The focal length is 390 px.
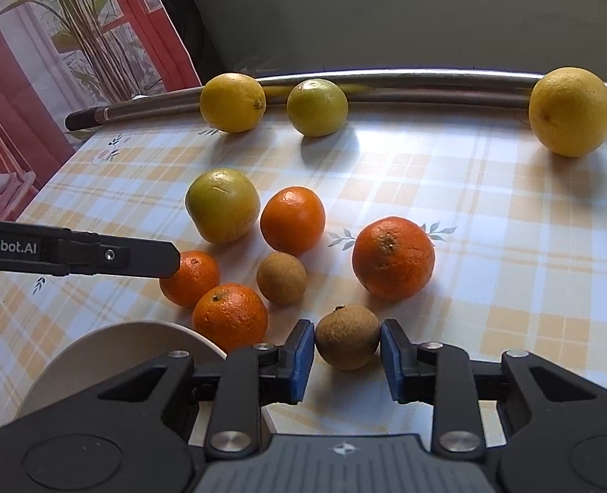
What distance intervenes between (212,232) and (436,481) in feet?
0.669

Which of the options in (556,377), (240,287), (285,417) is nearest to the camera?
(556,377)

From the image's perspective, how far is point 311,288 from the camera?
207 millimetres

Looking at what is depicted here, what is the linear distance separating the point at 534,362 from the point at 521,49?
130.2cm

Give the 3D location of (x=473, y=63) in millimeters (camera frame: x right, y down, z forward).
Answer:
(566, -623, 1128)

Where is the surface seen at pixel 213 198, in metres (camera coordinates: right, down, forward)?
(-0.053, -0.028, 0.223)

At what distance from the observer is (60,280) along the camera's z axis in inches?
11.86

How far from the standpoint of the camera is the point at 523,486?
4.2 cm

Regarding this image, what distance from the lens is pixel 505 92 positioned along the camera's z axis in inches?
9.35

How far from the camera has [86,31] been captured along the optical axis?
696 mm

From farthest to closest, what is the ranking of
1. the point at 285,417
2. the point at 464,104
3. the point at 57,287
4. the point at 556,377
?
the point at 57,287, the point at 464,104, the point at 285,417, the point at 556,377

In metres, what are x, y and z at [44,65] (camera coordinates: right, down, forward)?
(-0.589, -0.387, 0.657)

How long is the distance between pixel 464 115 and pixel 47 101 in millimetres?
857

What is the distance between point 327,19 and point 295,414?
1.415 metres

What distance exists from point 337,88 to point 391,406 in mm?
224

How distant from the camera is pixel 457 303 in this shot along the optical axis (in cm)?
17.1

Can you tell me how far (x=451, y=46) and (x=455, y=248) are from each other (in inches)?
48.05

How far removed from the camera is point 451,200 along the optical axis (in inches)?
8.36

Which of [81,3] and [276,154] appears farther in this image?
[81,3]

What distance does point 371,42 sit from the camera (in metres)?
1.257

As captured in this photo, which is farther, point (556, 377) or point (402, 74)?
point (402, 74)

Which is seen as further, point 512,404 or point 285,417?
point 285,417

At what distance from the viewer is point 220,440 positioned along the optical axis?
0.060 m
